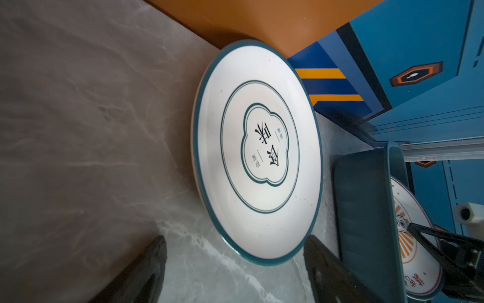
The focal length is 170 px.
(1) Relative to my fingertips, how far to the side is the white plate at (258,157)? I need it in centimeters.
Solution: right by 1.9
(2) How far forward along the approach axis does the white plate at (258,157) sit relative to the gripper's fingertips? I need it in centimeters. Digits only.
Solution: 7.2
